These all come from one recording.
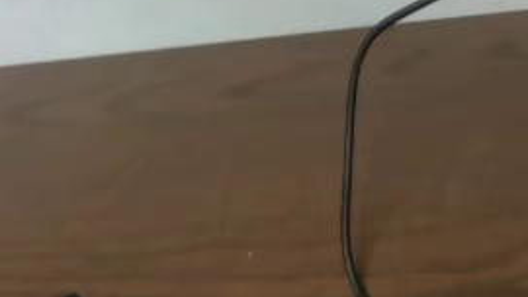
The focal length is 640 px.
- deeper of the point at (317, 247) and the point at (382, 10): the point at (382, 10)
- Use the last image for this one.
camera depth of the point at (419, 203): 368 millimeters
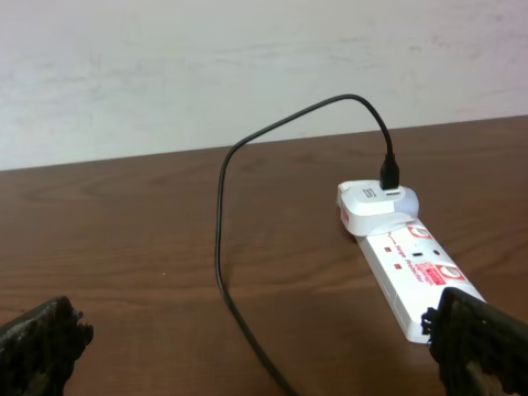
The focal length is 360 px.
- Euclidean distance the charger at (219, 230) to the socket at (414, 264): 186 millimeters
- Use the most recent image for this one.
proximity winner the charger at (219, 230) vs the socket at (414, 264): the socket
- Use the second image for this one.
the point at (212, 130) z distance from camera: 593 millimeters
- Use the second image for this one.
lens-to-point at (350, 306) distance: 300 millimeters
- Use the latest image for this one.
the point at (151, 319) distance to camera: 303 millimeters
